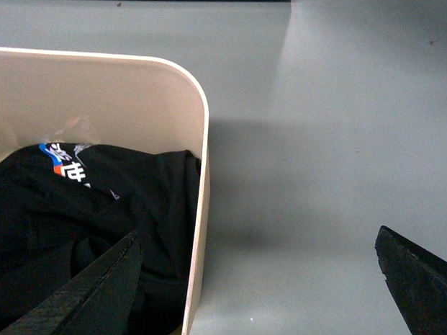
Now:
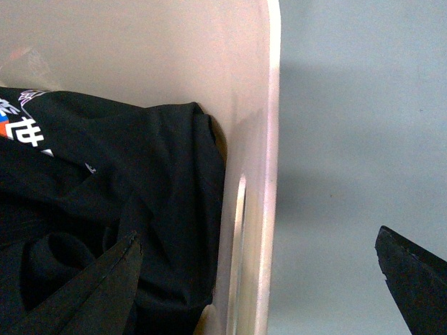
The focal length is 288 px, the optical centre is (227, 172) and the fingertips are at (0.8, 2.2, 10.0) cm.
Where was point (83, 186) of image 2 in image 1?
[110, 208]
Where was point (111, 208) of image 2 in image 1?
[129, 222]
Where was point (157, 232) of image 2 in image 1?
[160, 235]
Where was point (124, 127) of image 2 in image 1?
[141, 167]
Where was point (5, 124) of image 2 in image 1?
[60, 167]
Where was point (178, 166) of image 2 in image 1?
[175, 192]
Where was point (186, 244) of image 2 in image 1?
[179, 243]
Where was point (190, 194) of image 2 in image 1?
[182, 209]
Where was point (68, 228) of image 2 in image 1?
[99, 236]
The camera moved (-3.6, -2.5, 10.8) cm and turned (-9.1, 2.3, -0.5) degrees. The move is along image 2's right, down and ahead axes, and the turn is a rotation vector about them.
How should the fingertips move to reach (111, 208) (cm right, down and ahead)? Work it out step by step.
In image 1: (129, 222)
Lens distortion: small
With the camera's turn undone = (129, 222) rotated by (9.1, -2.3, 0.5) degrees = (117, 175)
Disparity in y = 175 - 208 = -33 px
Pixels from centre = 175 - 172 = 3 px
Depth = (focal length * move down - pixels from centre * move ahead) / disparity = (288 * (-2.5) - 3 * 10.8) / (-33) = (-720 - 32.4) / (-33) = -752.4 / (-33) = 22.8 cm
Right of the camera = (x - centre x) * depth / focal length = (111 - 227) * 22.8 / 288 = -9.2 cm
Down from the camera = (y - centre y) * depth / focal length = (208 - 172) * 22.8 / 288 = 2.9 cm
Offset = (right, down, depth) - fingertips = (-9.2, 2.9, 22.8) - (0.8, 2.2, 10.0) = (-10.0, 0.7, 12.8) cm
Between the fingers? no
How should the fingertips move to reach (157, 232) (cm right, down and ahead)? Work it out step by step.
In image 1: (160, 235)
Lens distortion: small
With the camera's turn undone = (160, 235) rotated by (9.1, -2.3, 0.5) degrees = (149, 188)
Disparity in y = 188 - 232 = -44 px
Pixels from centre = 188 - 172 = 16 px
Depth = (focal length * move down - pixels from centre * move ahead) / disparity = (288 * (-2.5) - 16 * 10.8) / (-44) = (-720 - 172.8) / (-44) = -892.8 / (-44) = 20.3 cm
Right of the camera = (x - centre x) * depth / focal length = (157 - 227) * 20.3 / 288 = -4.9 cm
Down from the camera = (y - centre y) * depth / focal length = (232 - 172) * 20.3 / 288 = 4.2 cm
Offset = (right, down, depth) - fingertips = (-4.9, 4.2, 20.3) - (0.8, 2.2, 10.0) = (-5.7, 2.0, 10.3) cm
Between the fingers? no
